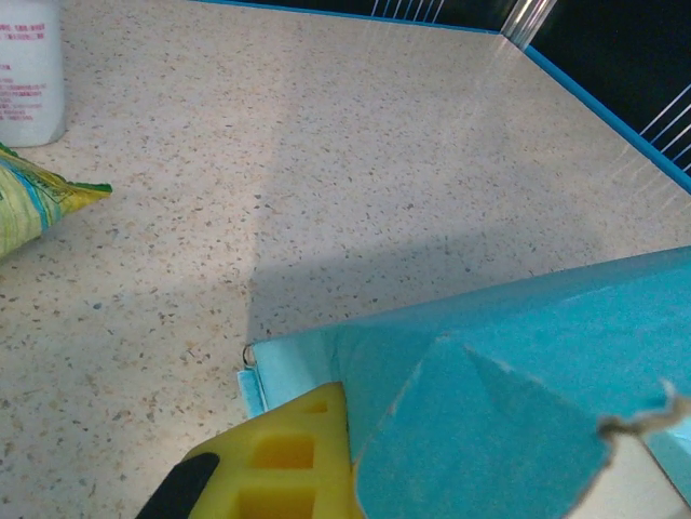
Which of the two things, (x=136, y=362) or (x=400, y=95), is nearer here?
(x=136, y=362)

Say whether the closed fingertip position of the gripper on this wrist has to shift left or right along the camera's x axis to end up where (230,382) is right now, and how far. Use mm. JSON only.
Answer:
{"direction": "left", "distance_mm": 52}

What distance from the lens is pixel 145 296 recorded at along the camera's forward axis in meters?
0.20

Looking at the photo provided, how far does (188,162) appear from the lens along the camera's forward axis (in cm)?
25.9

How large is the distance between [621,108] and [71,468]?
716mm

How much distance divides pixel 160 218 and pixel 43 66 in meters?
0.09

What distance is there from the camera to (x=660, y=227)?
1.342 ft

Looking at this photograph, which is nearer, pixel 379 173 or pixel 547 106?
pixel 379 173

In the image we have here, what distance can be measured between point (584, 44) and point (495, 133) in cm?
33.3

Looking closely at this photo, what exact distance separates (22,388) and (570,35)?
2.480 feet

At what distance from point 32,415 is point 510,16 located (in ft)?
2.50

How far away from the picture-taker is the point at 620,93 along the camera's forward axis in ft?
1.92

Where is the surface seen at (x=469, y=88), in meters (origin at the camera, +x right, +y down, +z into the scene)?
(0.138, -0.190, 0.467)

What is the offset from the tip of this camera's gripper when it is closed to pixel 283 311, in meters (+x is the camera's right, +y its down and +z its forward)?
(-0.033, -0.007, 0.122)

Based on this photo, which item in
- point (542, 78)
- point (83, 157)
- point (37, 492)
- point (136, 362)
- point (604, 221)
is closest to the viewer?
point (37, 492)

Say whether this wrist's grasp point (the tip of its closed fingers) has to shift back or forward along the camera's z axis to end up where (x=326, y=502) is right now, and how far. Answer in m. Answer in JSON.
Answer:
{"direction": "back", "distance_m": 0.040}

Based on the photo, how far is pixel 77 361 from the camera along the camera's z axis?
17.0 centimetres

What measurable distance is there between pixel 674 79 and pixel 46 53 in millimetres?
667

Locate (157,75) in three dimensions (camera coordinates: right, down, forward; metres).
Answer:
(-0.137, -0.133, 0.303)

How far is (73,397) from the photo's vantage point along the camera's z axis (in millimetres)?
162

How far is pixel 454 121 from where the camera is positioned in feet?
1.33

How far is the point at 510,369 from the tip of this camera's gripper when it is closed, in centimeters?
5.7

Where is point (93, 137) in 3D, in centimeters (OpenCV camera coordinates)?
(-14.9, -7.2, 24.6)

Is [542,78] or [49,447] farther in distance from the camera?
[542,78]

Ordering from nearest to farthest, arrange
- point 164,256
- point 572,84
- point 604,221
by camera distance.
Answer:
point 164,256, point 604,221, point 572,84

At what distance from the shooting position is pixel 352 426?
0.232ft

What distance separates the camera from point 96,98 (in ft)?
0.88
